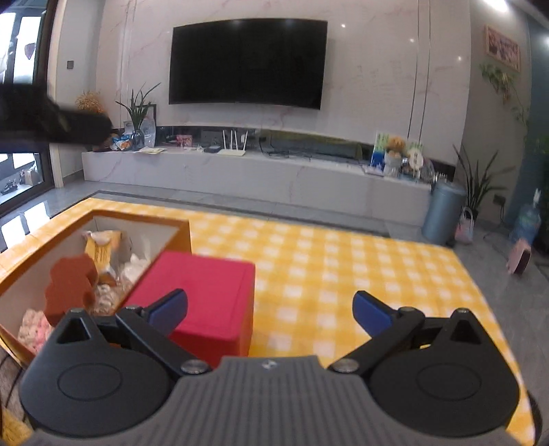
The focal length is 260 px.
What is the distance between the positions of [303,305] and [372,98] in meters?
1.728

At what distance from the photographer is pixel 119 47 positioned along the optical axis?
1636mm

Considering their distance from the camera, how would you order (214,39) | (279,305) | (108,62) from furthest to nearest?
(108,62), (214,39), (279,305)

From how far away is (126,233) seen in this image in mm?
398

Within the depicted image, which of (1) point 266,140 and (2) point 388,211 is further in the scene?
(1) point 266,140

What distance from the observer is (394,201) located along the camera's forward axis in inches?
64.30

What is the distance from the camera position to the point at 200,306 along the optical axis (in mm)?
222

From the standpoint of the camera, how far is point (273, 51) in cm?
145.5

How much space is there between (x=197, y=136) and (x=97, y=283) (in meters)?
1.909

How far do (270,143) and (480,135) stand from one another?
5.798 feet

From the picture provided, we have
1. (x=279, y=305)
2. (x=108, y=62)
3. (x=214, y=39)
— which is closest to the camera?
(x=279, y=305)

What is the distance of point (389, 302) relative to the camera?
40.3cm

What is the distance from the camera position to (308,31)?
133.8cm

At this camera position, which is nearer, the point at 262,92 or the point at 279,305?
the point at 279,305

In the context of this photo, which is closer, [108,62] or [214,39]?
[214,39]

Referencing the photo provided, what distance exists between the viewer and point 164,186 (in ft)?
6.337

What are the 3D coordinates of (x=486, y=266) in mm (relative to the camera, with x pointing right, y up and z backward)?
(1413, -228, -1249)

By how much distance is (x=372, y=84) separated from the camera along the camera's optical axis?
1518 millimetres

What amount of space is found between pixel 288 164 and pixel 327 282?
1.343 metres

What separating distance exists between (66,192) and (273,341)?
2508mm

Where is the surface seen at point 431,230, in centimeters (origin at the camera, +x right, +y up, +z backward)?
(106.8, 1.1, -148.9)

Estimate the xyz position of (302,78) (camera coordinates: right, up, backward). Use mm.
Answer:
(200, 1050, -1517)

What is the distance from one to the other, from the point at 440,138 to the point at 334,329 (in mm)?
1916
